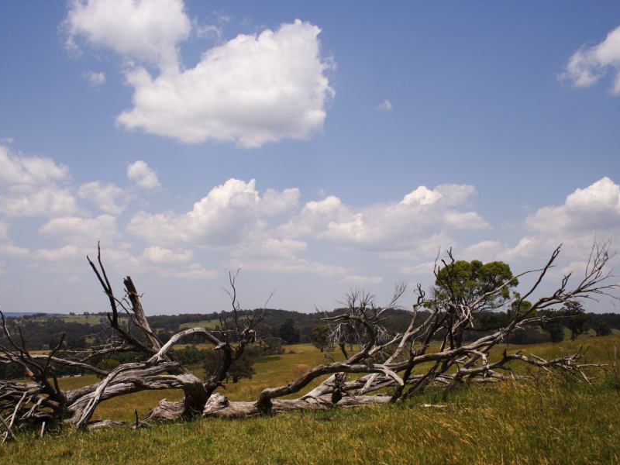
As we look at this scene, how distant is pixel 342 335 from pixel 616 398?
8.04 m

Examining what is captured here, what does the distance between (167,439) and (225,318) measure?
167 inches

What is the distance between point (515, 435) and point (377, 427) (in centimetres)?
255

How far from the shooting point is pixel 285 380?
3586 cm

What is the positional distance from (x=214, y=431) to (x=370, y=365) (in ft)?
15.2

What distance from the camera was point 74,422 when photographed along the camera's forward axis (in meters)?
9.69

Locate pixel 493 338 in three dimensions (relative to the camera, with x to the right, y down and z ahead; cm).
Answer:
(579, 337, 1249)

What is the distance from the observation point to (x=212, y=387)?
11.4 m

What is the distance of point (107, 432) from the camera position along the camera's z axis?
9262 mm

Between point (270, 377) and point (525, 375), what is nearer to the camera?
point (525, 375)

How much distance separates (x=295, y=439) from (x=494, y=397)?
472cm

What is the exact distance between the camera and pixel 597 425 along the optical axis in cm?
610

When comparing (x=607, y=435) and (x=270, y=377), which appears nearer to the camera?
(x=607, y=435)

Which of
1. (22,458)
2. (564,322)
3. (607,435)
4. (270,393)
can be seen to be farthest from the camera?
(564,322)

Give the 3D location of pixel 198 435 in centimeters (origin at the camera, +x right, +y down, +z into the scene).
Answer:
(-248, 455, 872)

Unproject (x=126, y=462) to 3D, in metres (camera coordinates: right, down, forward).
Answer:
(-3.27, 4.11, 6.97)

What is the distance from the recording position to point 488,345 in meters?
12.4

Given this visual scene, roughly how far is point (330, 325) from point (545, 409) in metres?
8.00

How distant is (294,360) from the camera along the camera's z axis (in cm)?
6793

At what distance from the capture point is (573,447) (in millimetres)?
5173

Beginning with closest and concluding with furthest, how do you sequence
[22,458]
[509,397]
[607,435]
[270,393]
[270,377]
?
[607,435], [22,458], [509,397], [270,393], [270,377]

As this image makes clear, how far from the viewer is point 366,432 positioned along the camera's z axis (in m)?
7.50

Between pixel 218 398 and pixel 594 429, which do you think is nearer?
pixel 594 429
